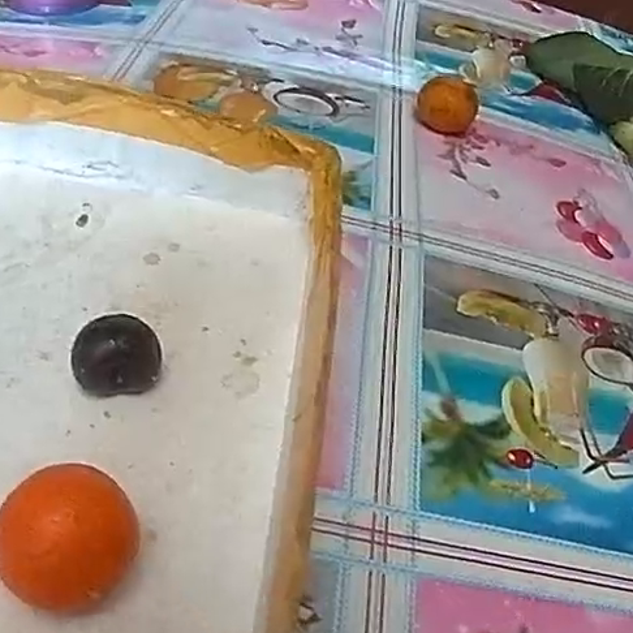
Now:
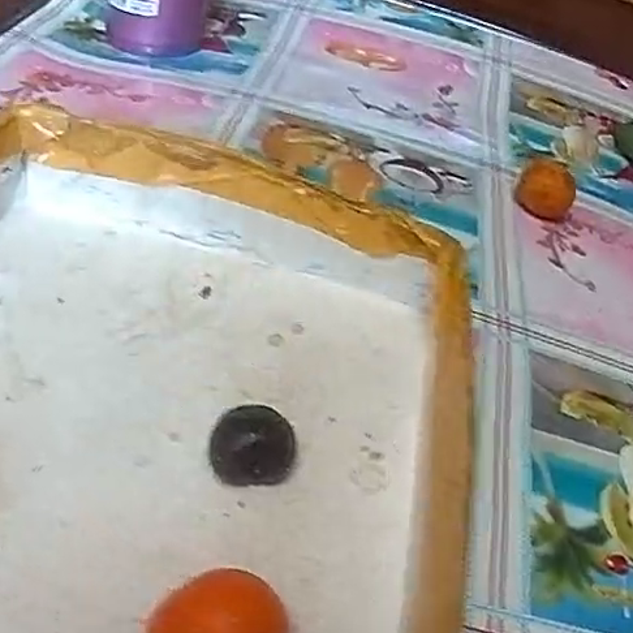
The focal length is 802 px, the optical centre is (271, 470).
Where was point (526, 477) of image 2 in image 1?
[418, 376]
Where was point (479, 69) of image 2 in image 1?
[385, 3]
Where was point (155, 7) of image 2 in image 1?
out of view
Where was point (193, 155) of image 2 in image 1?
[64, 89]
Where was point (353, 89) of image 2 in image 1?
[252, 28]
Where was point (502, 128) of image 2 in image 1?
[406, 55]
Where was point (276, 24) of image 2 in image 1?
out of view
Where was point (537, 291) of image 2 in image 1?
[435, 201]
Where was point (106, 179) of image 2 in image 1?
out of view
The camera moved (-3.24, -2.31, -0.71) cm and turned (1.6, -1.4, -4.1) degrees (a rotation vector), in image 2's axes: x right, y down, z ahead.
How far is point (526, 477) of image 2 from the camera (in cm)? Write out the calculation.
In image 1: (418, 376)
Lens distortion: too large to triangulate
Estimated depth ≈ 27.2 cm
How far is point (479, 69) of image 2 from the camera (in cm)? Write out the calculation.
In image 1: (385, 3)
Lens distortion: too large to triangulate
Estimated depth ≈ 49.0 cm
